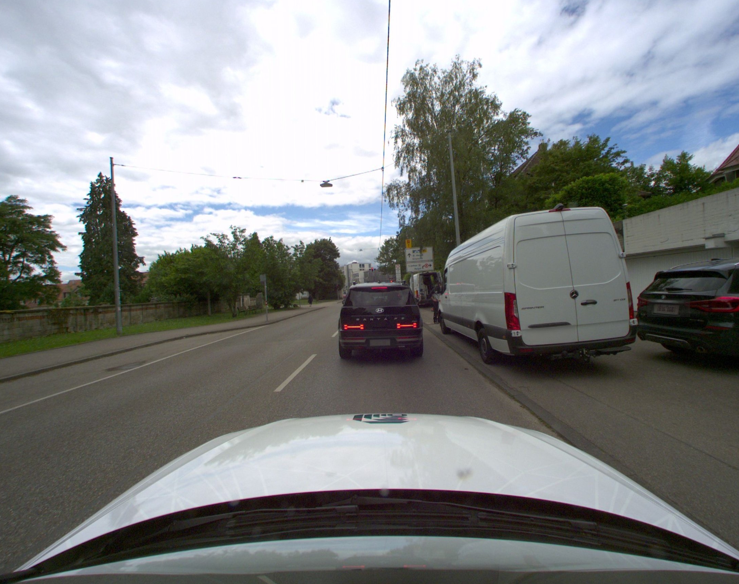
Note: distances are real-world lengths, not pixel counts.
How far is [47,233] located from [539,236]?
5770 cm

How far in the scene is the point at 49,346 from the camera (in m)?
12.5

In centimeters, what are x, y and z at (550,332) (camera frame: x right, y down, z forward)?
(277, 60, 500)

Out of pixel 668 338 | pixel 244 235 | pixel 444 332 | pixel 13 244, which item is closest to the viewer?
pixel 668 338

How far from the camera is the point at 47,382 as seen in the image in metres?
7.51

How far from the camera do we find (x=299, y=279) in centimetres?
3555

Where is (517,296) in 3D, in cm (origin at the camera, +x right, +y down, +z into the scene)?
(228, 6, 505)

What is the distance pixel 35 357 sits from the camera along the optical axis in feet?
34.6

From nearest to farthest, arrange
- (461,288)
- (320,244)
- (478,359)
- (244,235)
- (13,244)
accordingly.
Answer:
(478,359)
(461,288)
(244,235)
(13,244)
(320,244)

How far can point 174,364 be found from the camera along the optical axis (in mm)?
8463

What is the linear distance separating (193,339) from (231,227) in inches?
451

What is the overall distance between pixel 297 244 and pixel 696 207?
32.4 metres

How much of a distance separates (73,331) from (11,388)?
12.4 metres

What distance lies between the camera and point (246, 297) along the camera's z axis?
146 ft

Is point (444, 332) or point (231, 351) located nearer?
point (231, 351)

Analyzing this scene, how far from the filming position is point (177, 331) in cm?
1672

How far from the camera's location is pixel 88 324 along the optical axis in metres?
17.9

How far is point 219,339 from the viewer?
1348 centimetres

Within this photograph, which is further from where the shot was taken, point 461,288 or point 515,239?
point 461,288

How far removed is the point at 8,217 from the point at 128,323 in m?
34.6

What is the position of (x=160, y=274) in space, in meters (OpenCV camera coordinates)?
(-18.60, -1.58, 29.89)

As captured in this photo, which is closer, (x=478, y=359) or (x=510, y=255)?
(x=510, y=255)

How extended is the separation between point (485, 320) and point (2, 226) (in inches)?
2053
